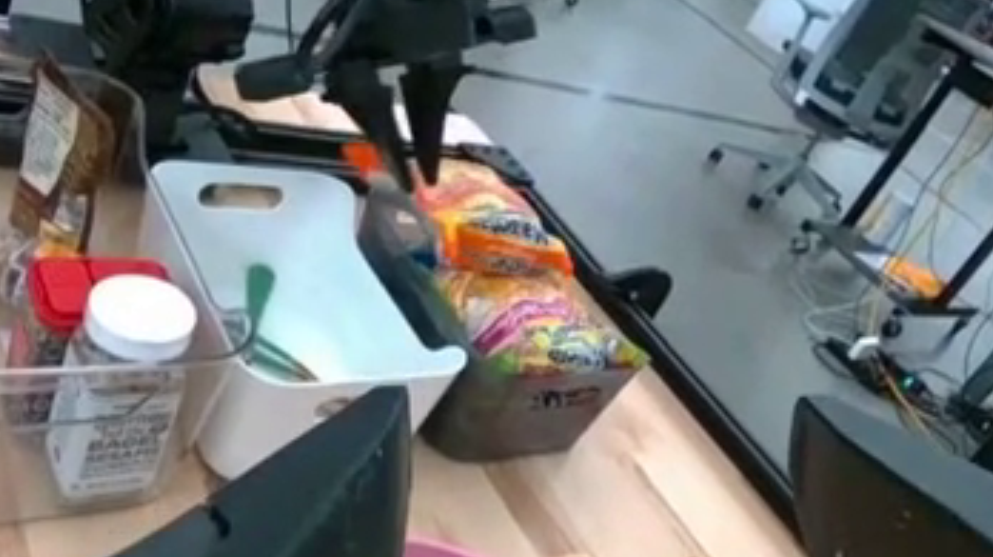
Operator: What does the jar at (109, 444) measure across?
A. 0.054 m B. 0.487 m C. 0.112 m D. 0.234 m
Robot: A
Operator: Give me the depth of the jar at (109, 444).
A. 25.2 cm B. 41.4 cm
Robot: B
